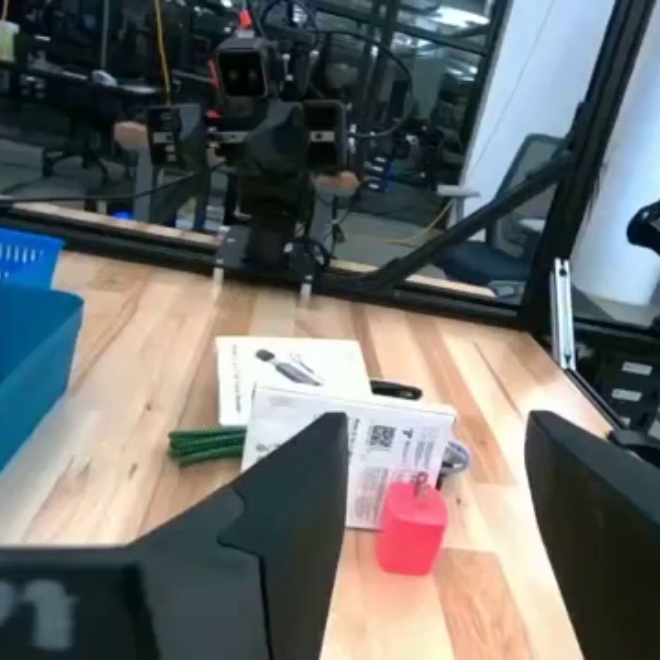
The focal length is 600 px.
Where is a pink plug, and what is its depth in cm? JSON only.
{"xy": [411, 534], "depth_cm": 32.0}
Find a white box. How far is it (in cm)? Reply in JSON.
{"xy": [398, 429], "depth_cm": 33.1}
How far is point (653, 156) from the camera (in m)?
4.356
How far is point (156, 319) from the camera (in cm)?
58.3
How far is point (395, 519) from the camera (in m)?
0.320
